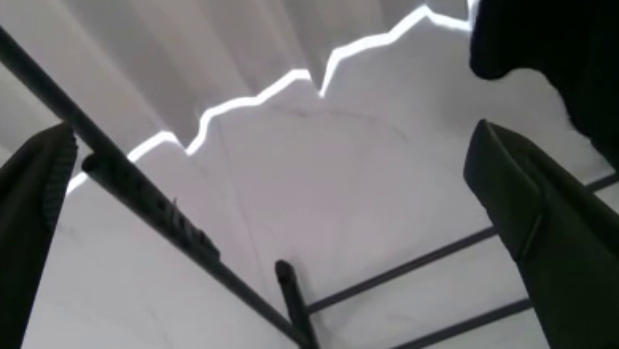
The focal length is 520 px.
[INFO] pixel (145, 74) observed depth (feet): 4
[INFO] lens-to-pixel (161, 112) distance (feet): 5
[INFO] measured distance pixel (223, 348) to pixel (161, 112) (feet): 2
[INFO] range to pixel (336, 78) (feet): 5
[INFO] pixel (336, 78) → pixel (132, 5) length (feet): 2
[INFO] proximity winner pixel (358, 77) vs pixel (132, 5): pixel (132, 5)
